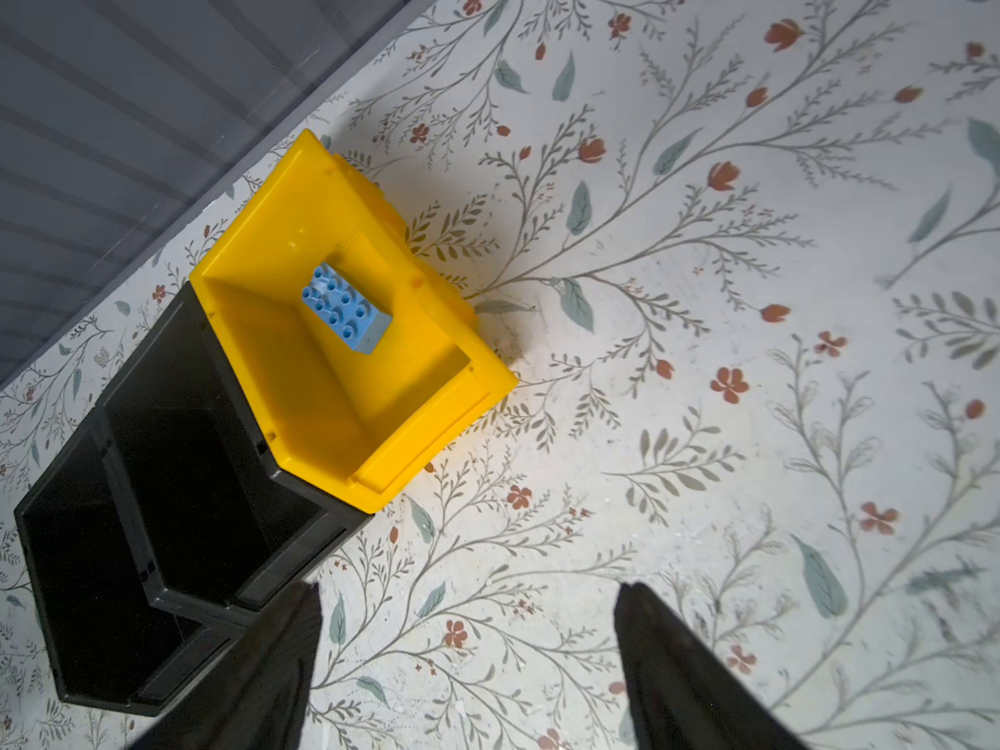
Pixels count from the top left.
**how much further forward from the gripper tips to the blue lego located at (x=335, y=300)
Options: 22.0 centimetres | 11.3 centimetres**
22.0 centimetres

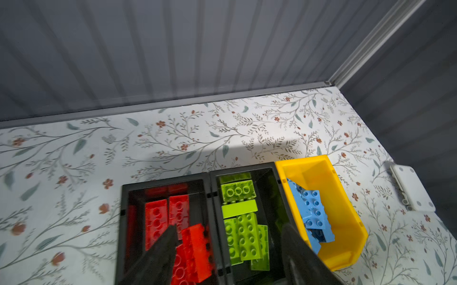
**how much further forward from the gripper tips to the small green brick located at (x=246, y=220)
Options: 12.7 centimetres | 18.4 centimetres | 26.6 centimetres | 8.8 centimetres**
12.7 centimetres

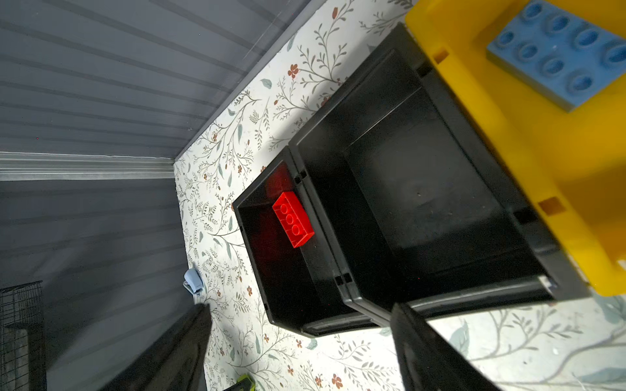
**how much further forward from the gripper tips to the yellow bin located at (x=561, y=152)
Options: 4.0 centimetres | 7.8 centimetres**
7.8 centimetres

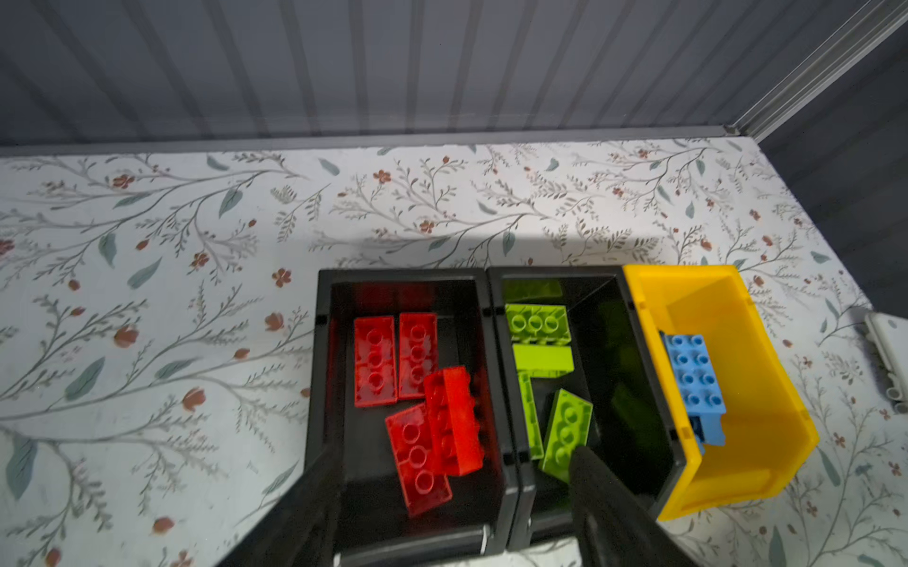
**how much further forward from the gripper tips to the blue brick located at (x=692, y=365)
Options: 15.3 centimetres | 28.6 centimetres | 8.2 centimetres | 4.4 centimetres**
15.3 centimetres

